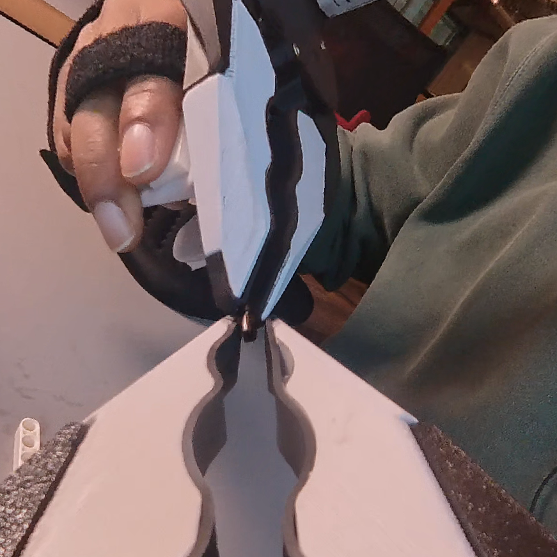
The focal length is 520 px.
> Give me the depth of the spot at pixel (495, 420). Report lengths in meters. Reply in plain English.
Measured from the camera, the spot at pixel (495, 420) is 0.258 meters away.
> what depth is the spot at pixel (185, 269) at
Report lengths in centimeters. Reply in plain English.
The depth of the spot at pixel (185, 269) is 35.4 centimeters.
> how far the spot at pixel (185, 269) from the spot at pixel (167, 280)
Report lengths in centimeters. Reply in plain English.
Going straight from the spot at pixel (185, 269) to the spot at pixel (167, 280) covers 1.8 centimeters.
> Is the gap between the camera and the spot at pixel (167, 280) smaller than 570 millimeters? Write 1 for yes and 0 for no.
1
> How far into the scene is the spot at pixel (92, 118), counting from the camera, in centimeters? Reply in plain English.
The camera sees the spot at pixel (92, 118) at a depth of 17.4 centimeters.
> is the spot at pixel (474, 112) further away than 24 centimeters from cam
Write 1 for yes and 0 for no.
1
